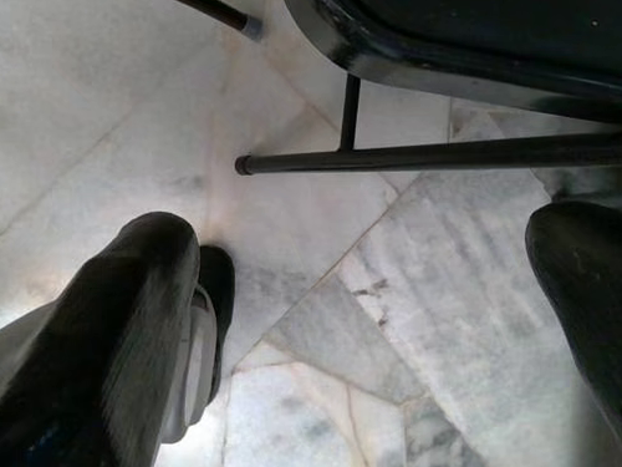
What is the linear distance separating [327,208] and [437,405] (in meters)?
0.30

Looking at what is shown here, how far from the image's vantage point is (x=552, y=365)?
27.70 inches

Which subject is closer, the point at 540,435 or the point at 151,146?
the point at 151,146

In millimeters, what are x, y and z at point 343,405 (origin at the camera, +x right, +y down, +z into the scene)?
(42, 221, 666)

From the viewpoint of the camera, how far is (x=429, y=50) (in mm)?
208

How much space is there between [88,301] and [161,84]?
594 mm

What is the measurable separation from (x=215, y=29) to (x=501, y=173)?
41.8 centimetres

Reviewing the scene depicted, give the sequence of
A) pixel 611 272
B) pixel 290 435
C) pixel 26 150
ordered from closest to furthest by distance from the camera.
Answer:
pixel 611 272 < pixel 26 150 < pixel 290 435

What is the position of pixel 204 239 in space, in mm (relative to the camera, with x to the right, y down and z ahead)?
(-133, 7, 627)

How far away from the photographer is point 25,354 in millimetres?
60

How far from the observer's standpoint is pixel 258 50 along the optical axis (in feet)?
2.03

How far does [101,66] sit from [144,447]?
0.62m

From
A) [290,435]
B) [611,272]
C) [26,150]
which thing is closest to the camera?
[611,272]

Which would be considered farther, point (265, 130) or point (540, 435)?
point (540, 435)

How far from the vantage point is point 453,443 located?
69.0 centimetres

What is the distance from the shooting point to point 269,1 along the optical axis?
2.020 feet

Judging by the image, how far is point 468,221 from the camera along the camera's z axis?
67.6cm

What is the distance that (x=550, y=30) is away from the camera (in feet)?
0.69

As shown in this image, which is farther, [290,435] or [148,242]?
[290,435]

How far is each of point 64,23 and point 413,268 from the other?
0.53m

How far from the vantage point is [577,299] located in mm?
89

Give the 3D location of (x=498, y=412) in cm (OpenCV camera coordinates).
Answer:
(24.9, 23.8, 69.7)

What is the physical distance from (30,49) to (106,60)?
0.09 m
